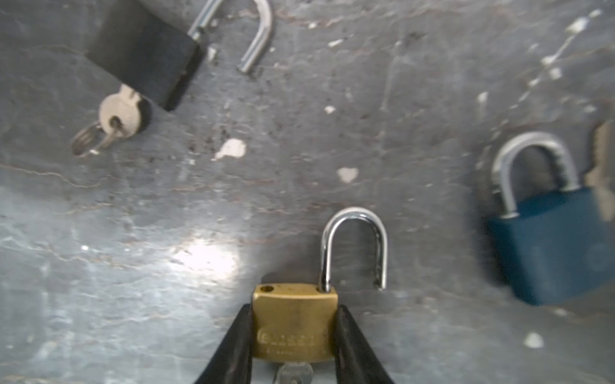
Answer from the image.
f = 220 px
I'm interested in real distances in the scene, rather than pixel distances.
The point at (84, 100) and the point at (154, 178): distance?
4.3 cm

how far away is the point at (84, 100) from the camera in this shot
9.3 cm

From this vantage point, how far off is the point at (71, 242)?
9.7 cm

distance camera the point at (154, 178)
9.5 cm

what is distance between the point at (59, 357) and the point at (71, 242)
5.2 cm

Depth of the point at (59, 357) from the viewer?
10.0 cm

